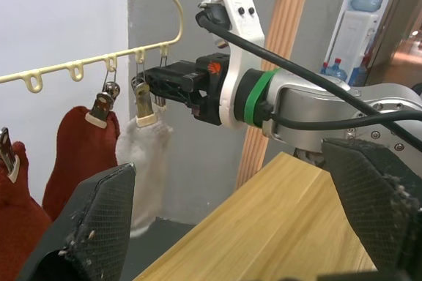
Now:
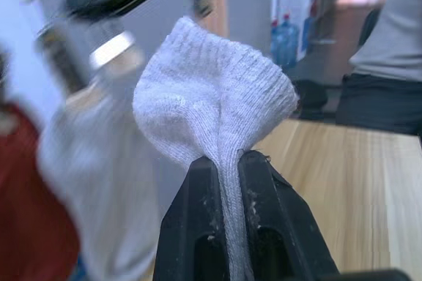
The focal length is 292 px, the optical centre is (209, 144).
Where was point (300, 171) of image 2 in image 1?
[311, 214]
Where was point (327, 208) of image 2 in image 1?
[324, 250]
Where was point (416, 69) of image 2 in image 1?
out of view
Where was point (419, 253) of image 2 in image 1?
out of view
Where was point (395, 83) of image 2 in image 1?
out of view
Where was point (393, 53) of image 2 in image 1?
out of view
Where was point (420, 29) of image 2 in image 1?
out of view
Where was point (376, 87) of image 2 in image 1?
hidden
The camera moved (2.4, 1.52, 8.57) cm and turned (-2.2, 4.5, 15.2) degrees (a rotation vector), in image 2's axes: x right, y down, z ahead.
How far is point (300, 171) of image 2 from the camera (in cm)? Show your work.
In image 1: (311, 214)
Lens distortion: small
Corrected for the turn = (311, 214) rotated by (2.2, -4.5, -15.2) degrees = (298, 176)
Parallax in y = 176 - 171 = 5 px, too small to triangulate
Estimated depth: about 41.0 cm
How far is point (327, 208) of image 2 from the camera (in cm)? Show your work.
In image 1: (324, 250)
Lens distortion: small
Corrected for the turn = (324, 250) rotated by (2.2, -4.5, -15.2) degrees = (318, 205)
Parallax in x = 318 - 327 = -9 px, too small to triangulate
Estimated depth: about 35.2 cm
